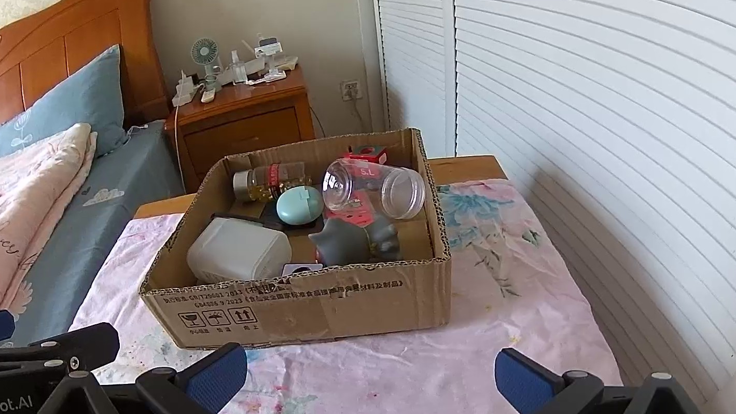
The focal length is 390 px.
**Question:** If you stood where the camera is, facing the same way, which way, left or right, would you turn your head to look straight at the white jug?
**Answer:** Left

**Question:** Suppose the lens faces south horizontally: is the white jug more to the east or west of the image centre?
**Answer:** East

